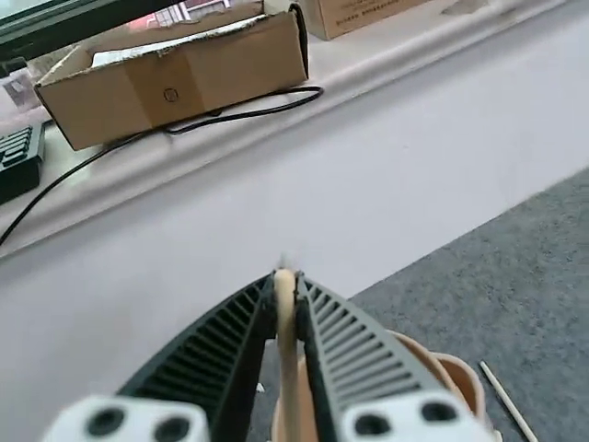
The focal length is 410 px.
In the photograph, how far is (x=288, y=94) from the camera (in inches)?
12.38

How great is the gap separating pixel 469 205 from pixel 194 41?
14.79 inches

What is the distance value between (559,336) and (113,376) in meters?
0.418

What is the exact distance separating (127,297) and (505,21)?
1.378 ft

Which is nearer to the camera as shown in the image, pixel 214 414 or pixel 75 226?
pixel 214 414

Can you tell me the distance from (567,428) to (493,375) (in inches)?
2.59

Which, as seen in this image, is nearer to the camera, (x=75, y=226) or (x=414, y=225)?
(x=75, y=226)

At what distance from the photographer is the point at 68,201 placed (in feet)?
0.934

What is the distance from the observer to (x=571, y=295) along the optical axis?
408 mm

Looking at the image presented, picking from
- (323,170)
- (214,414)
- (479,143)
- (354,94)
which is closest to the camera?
(214,414)

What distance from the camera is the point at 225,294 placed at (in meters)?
0.414

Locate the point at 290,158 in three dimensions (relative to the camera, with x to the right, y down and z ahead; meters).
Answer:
(-0.004, -0.056, 0.373)

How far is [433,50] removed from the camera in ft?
1.157

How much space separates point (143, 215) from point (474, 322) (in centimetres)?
33.0

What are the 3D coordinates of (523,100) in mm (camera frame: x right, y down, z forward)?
(252, -132, 460)

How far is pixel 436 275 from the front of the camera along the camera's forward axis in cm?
47.5

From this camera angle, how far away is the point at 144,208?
1.095 ft

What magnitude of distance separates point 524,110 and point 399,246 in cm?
20.4

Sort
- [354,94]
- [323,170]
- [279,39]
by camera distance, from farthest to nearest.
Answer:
[323,170], [354,94], [279,39]

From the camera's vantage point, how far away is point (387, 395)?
81mm

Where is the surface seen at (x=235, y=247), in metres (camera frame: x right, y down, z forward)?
(-0.056, 0.025, 0.394)

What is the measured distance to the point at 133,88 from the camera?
0.935ft

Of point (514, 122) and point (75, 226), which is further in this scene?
point (514, 122)
